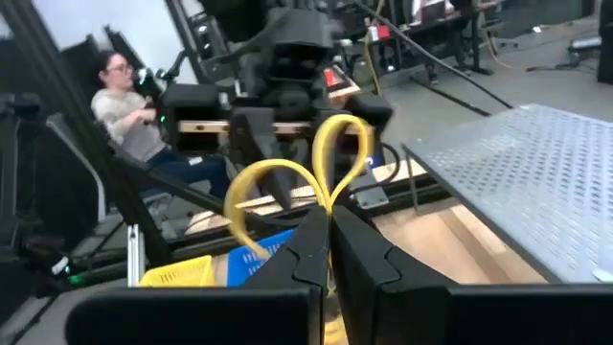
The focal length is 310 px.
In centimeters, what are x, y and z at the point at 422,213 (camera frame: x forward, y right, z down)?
(53.4, 20.2, 7.4)

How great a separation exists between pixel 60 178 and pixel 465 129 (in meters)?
3.19

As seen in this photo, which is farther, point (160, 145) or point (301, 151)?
point (160, 145)

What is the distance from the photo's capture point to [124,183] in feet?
1.73

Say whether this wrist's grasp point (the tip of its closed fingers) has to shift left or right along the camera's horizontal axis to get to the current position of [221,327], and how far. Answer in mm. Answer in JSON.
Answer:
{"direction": "left", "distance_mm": 20}

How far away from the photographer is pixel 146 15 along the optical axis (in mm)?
3358

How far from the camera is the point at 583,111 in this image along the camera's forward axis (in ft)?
7.76

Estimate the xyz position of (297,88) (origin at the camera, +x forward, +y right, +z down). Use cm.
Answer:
(25.1, -0.6, -6.5)

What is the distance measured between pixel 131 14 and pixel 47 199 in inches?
83.46

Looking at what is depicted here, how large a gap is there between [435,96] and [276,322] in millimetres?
4025

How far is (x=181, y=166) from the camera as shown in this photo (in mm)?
1749

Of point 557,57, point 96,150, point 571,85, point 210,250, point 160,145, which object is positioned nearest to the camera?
point 96,150

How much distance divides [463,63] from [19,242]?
4.55 m

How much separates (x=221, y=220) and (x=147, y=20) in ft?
11.69

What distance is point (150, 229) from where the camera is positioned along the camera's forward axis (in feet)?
1.86

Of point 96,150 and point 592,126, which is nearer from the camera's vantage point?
point 592,126

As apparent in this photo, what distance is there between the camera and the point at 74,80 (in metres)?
0.47

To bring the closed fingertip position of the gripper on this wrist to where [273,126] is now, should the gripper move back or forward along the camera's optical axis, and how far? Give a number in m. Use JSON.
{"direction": "forward", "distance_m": 0.124}

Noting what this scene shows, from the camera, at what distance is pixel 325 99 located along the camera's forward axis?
10.41 inches

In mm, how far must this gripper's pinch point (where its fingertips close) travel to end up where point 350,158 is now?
178

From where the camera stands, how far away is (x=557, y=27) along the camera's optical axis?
14.263ft

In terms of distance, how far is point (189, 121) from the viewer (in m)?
0.23

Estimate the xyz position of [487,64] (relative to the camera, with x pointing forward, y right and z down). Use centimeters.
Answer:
(404.2, 237.4, -136.8)

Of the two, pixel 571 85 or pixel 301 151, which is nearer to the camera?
pixel 301 151

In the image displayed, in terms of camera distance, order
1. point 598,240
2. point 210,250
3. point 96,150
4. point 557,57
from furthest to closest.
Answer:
1. point 557,57
2. point 210,250
3. point 96,150
4. point 598,240

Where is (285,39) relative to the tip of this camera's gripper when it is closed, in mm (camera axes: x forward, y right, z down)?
(100, -23, -106)

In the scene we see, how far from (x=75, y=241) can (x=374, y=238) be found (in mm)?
3282
